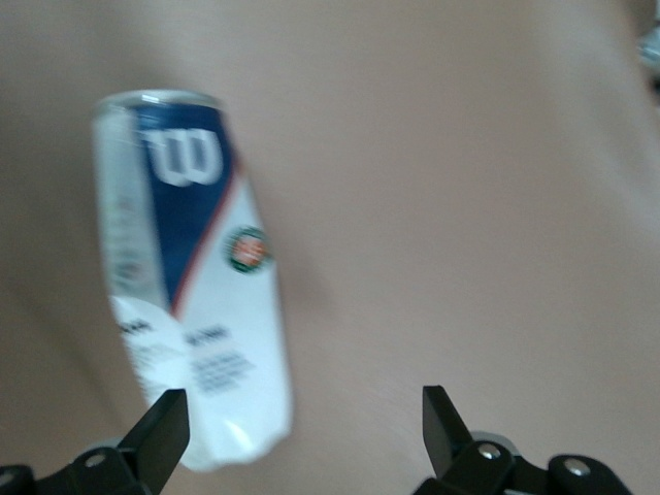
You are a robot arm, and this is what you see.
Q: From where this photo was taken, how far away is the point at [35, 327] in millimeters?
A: 265 mm
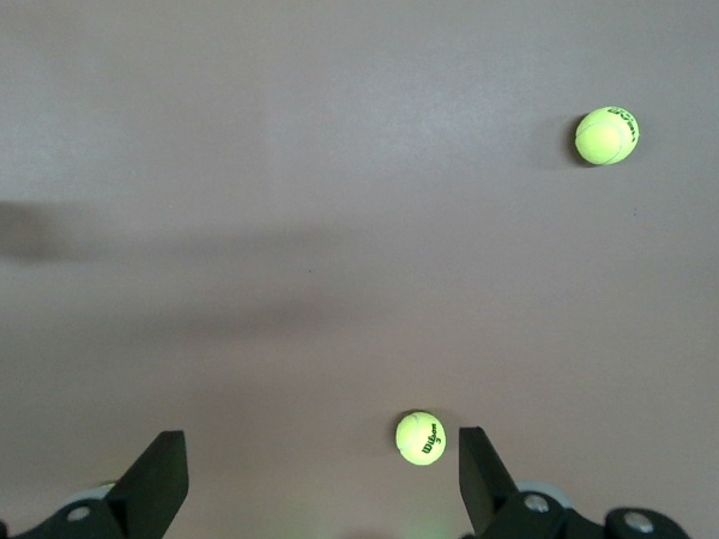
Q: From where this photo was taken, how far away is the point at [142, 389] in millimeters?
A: 662 mm
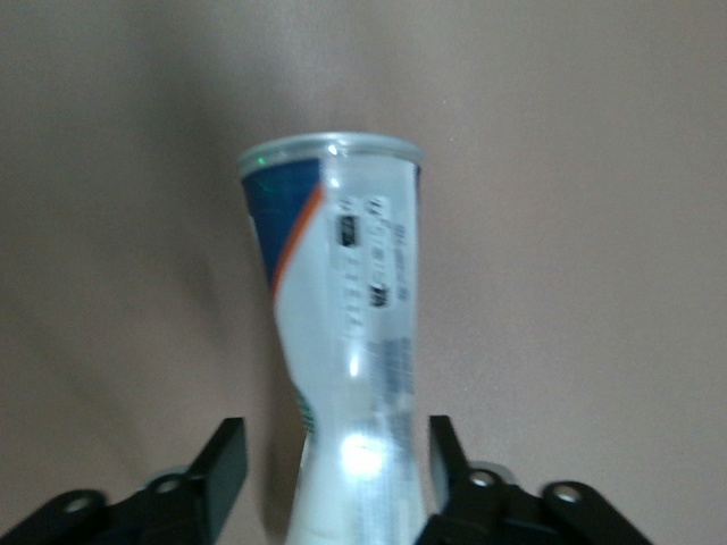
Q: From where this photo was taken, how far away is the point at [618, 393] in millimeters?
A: 247 mm
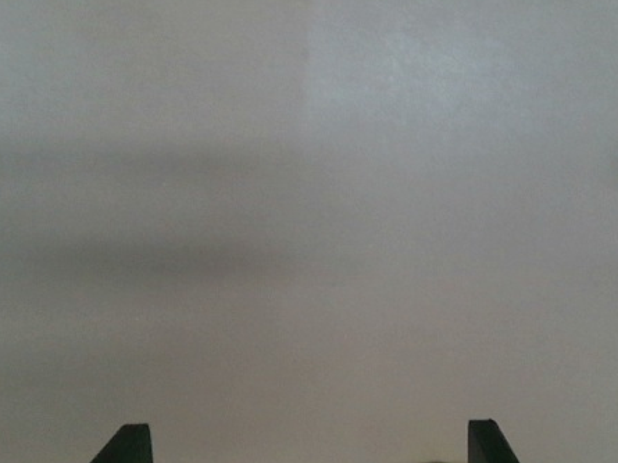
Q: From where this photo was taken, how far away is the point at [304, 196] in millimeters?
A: 548 mm
